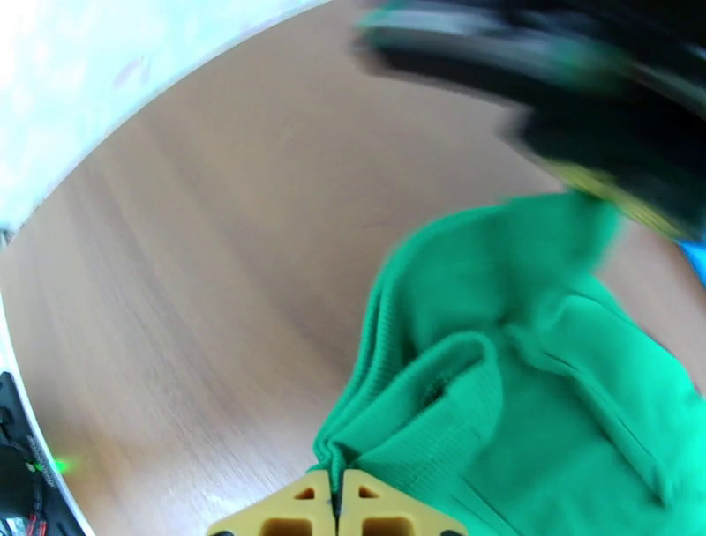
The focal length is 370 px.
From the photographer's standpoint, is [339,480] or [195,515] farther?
[195,515]

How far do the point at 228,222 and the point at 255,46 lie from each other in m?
0.220

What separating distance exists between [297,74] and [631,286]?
33.4 cm

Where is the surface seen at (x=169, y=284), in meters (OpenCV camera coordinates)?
(-0.118, -0.005, 0.233)

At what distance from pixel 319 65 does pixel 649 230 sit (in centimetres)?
33.4

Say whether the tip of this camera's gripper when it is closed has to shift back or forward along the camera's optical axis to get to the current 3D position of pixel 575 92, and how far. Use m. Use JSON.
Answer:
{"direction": "back", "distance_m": 0.053}

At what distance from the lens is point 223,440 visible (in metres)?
0.201

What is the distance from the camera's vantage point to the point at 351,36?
1.015 feet

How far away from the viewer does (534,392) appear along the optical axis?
0.632 ft

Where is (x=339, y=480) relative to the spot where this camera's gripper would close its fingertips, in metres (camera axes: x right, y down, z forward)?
(-0.003, -0.003, -0.009)

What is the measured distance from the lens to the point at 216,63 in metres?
0.308

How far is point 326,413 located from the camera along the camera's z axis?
203 mm

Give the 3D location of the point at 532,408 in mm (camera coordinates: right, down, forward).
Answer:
(111, 69, 190)

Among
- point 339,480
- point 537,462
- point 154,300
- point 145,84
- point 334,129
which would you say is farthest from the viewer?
point 145,84

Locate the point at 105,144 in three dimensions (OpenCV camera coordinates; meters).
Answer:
(-0.235, -0.146, 0.284)

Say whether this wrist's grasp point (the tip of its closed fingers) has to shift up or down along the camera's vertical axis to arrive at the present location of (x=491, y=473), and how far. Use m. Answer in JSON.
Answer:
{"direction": "down", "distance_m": 0.054}

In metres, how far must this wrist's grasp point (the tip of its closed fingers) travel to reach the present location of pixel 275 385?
0.128

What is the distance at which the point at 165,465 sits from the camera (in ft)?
0.643

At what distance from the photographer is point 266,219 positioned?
9.62 inches

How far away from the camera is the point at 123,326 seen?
225 millimetres

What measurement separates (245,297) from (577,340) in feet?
0.691

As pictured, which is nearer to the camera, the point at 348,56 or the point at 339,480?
the point at 339,480

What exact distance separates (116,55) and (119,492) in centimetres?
42.8

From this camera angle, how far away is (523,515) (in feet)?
0.550

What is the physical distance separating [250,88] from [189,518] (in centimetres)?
34.3

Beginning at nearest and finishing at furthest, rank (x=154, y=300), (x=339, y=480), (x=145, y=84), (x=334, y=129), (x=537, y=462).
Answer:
(x=339, y=480), (x=537, y=462), (x=154, y=300), (x=334, y=129), (x=145, y=84)
